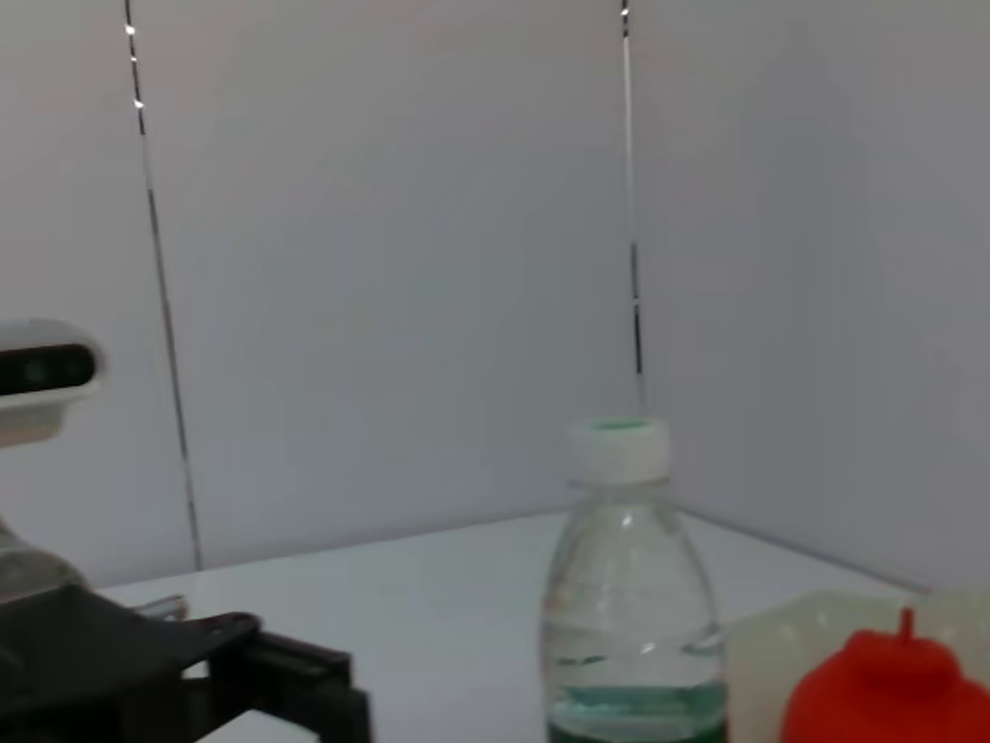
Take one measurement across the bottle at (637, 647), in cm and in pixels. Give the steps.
True size ≈ 5.9 cm
Endpoints: (541, 651), (724, 644)
Apparent size = √((724 - 541)² + (651 - 644)²) = 183 px
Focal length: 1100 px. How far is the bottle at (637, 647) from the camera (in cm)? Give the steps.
Distance from the camera = focal length × true size / apparent size = 1100 × 5.9 / 183 = 35.5 cm
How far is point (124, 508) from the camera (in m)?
0.87
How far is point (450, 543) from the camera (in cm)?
90.0
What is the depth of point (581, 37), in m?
0.92
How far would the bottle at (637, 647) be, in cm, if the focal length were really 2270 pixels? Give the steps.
Distance from the camera = focal length × true size / apparent size = 2270 × 5.9 / 183 = 73.2 cm
